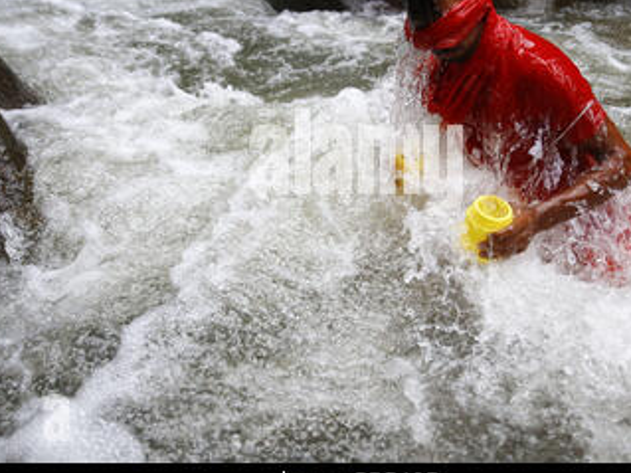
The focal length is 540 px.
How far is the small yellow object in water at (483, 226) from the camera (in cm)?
202.7
